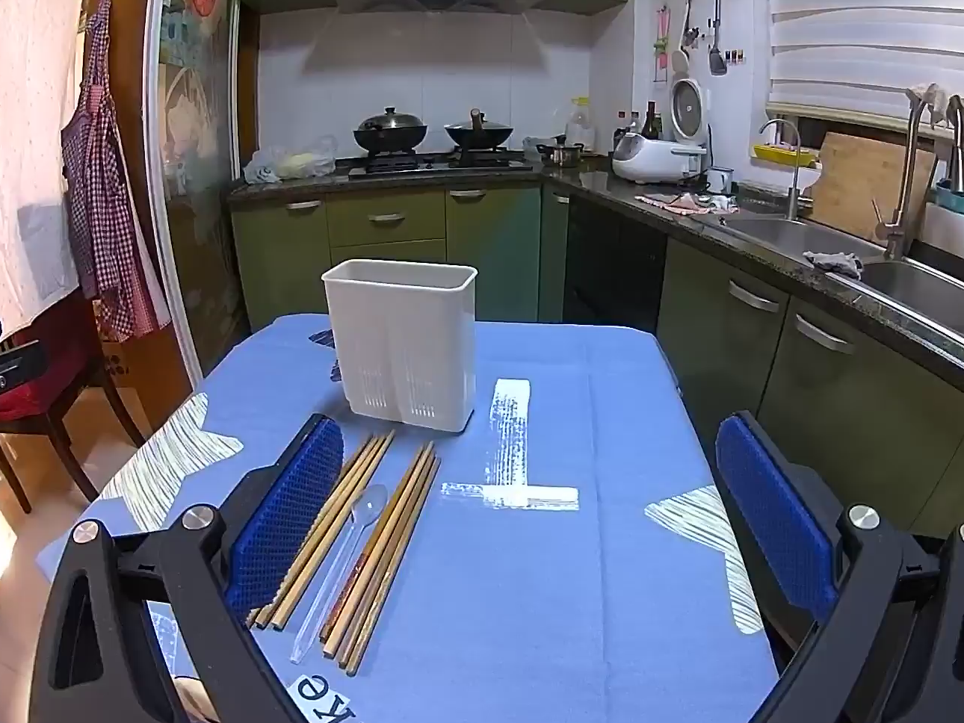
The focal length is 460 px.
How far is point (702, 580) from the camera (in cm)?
27.4
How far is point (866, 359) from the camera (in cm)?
55.8
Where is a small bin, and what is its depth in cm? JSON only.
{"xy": [400, 318], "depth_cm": 40.2}
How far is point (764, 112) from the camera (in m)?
1.39
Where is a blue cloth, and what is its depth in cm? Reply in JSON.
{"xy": [554, 638], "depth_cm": 23.9}
